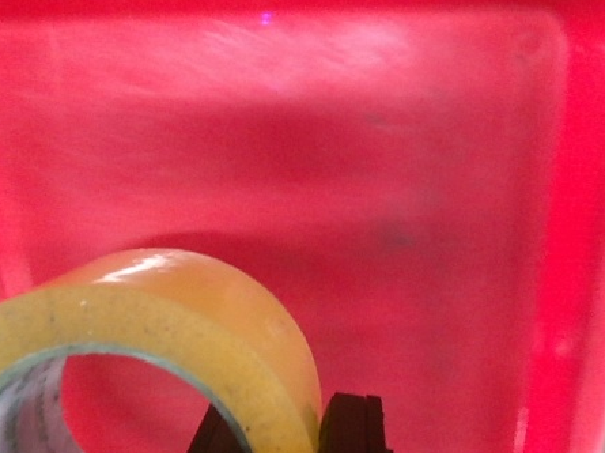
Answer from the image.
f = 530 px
Tell me how far into the scene the surface at (192, 306) sits, measured from the camera. Give it in cm.
12.4
For this image, is the surface at (178, 423) less than 13 centimeters away from the camera?
nope
Distance from camera to the surface at (180, 240): does it exceed 12 centimeters?
yep
From the surface at (50, 127), how far is the surface at (180, 240)? Give it in cm.
6.2
The surface at (346, 380) or the surface at (50, 127): which one is nearer the camera?
surface at (50, 127)
Which is farther from the spot the photo was taken from, the surface at (337, 211) or the surface at (191, 381)?
surface at (337, 211)
